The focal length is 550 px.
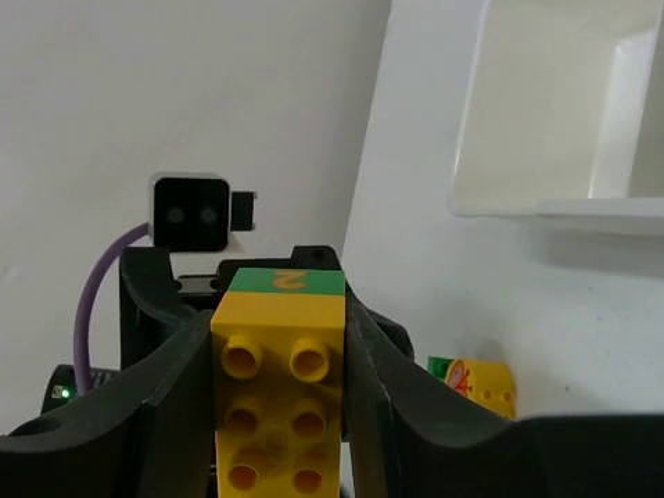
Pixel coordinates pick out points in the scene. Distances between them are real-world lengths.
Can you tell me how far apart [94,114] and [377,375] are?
74.1cm

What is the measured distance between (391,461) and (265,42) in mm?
802

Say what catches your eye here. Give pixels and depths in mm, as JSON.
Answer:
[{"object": "green brick", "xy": [289, 279], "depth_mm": 154}, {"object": "yellow brick", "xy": [279, 430], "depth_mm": 132}]

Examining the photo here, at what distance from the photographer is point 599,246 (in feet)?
1.114

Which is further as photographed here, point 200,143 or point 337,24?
point 337,24

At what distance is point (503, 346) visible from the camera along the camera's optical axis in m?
0.408

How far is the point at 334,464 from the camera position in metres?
0.135

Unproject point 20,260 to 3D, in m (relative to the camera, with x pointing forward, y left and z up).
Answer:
(0.707, 0.418, -0.015)

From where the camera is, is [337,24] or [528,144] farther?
[337,24]

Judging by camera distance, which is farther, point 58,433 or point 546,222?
point 546,222

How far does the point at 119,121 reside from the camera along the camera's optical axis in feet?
2.416

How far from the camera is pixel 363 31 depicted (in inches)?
32.96

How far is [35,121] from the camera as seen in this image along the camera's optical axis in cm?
70.2

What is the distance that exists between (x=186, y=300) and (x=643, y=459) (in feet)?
0.755

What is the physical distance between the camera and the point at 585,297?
13.46 inches

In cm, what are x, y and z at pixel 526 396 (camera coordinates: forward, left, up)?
(37.6, -13.1, -9.9)

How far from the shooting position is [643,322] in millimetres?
300

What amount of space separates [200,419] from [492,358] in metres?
0.345
